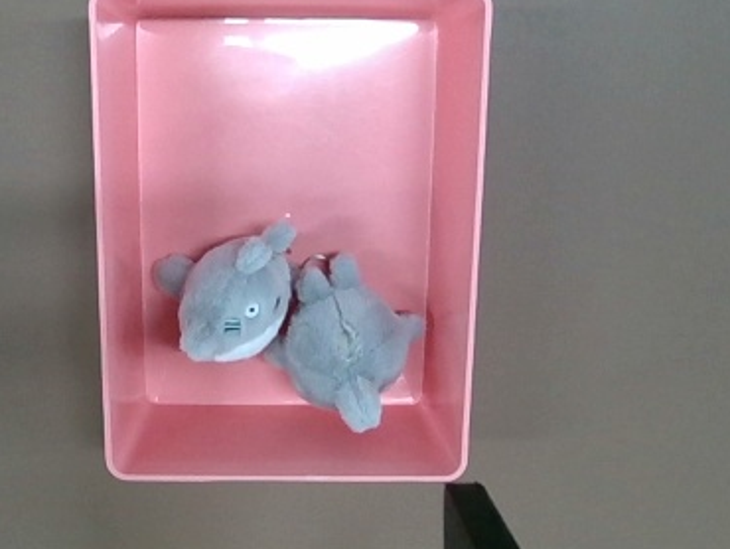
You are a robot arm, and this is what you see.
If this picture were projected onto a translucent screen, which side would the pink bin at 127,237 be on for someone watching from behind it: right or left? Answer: right
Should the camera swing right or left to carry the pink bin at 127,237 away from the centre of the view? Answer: right
